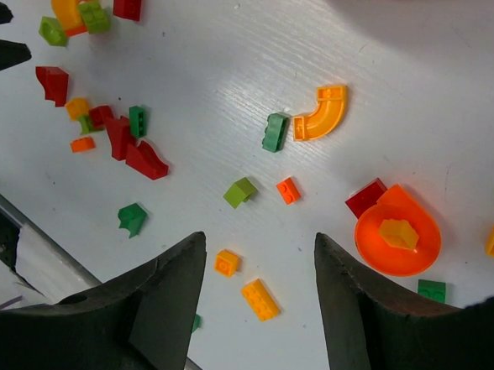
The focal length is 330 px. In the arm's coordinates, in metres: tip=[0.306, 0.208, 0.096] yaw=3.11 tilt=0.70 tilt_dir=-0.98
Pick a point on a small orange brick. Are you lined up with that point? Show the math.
Small orange brick: pixel (286, 188)
Where the gripper would land if lowered straight down: (319, 190)
Error right in the image ~ -0.021 m
Error up in the image ~ 0.001 m
Image right, in the arm's axes = (cos(yaw), sin(yaw)) = (cos(3.11), sin(3.11)) = (-1.000, 0.032)
Image up, in the arm's axes = (-sin(yaw), cos(yaw)) = (-0.032, -1.000)
Move = error right * image right + error up * image up = -0.021 * (-1.000, 0.032) + 0.001 * (-0.032, -1.000) = (0.021, -0.002) m
Goal = tip + move = (0.306, 0.208) + (0.021, -0.002) = (0.327, 0.206) m
Length of the move = sqrt(0.021**2 + (-0.002)**2) = 0.021 m
Lined up (within 0.02 m)? 0.021 >= 0.02, so no
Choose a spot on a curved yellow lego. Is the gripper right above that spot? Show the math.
Curved yellow lego: pixel (312, 126)
Where the gripper would land if lowered straight down: (319, 190)
Error right in the image ~ -0.003 m
Error up in the image ~ 0.043 m
Image right, in the arm's axes = (cos(yaw), sin(yaw)) = (cos(3.11), sin(3.11)) = (-1.000, 0.032)
Image up, in the arm's axes = (-sin(yaw), cos(yaw)) = (-0.032, -1.000)
Move = error right * image right + error up * image up = -0.003 * (-1.000, 0.032) + 0.043 * (-0.032, -1.000) = (0.002, -0.043) m
Goal = tip + move = (0.306, 0.208) + (0.002, -0.043) = (0.308, 0.165) m
Length of the move = sqrt(0.002**2 + (-0.043)**2) = 0.043 m
Lined up (within 0.02 m)? 0.043 >= 0.02, so no
